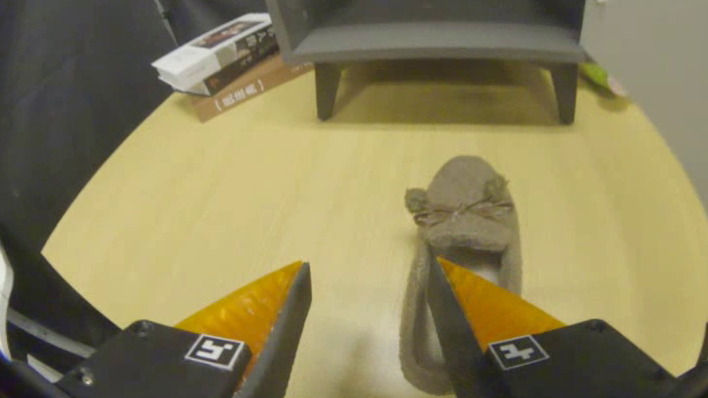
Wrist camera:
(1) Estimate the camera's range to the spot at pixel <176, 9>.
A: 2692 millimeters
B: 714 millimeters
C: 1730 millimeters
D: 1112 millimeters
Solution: B
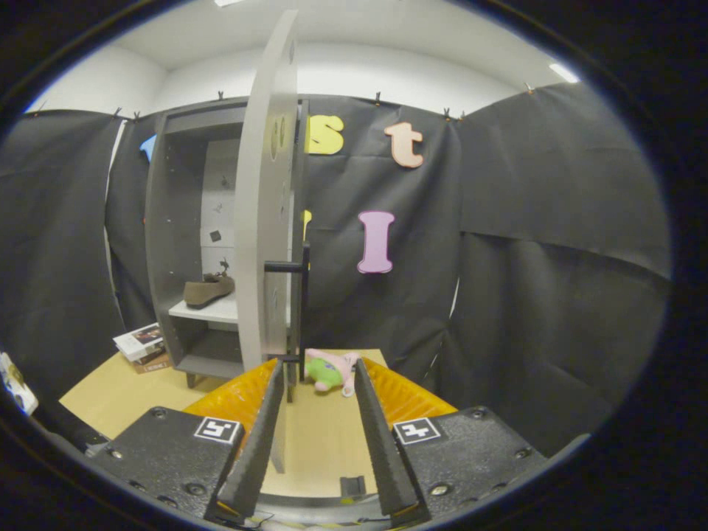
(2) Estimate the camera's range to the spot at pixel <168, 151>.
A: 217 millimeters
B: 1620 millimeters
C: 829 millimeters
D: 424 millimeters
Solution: D
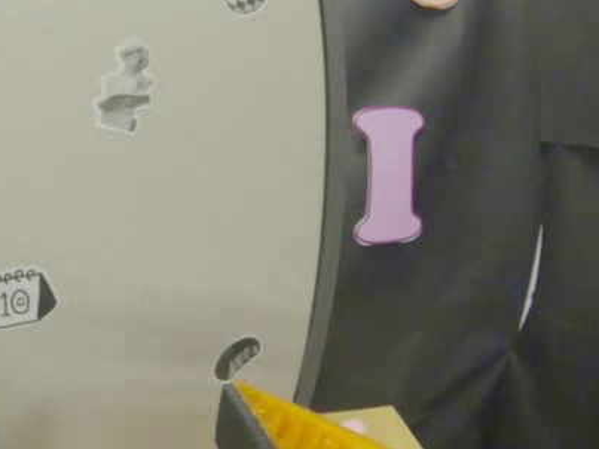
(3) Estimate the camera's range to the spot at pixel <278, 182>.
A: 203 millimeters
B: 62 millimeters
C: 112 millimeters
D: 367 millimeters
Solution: D
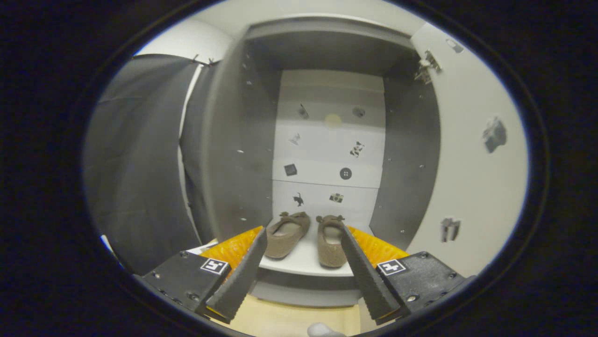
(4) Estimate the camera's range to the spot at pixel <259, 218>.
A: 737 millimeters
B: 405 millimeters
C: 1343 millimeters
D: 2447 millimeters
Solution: B
